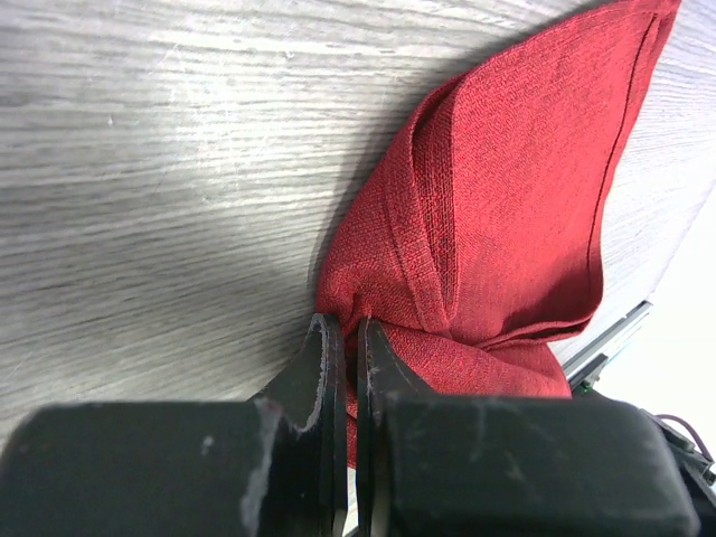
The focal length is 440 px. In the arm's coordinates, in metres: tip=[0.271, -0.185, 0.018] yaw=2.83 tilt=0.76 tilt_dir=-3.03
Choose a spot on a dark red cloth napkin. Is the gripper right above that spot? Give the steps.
Dark red cloth napkin: pixel (496, 212)
Going straight down, the gripper lands at: (333, 312)
Error right in the image ≈ 0.085 m
Error up in the image ≈ 0.015 m
Image right, in the arm's axes = (cos(yaw), sin(yaw)) = (cos(2.83), sin(2.83)) = (-0.952, 0.307)
Image up, in the arm's axes = (-sin(yaw), cos(yaw)) = (-0.307, -0.952)
Move = error right · image right + error up · image up = 0.085 · (-0.952, 0.307) + 0.015 · (-0.307, -0.952) = (-0.086, 0.012) m
Target = tip + move = (0.271, -0.185) + (-0.086, 0.012) = (0.185, -0.173) m
Length of the move = √((-0.086)² + 0.012²) = 0.087 m
Lined up (within 0.02 m)? 0.087 ≥ 0.02, so no
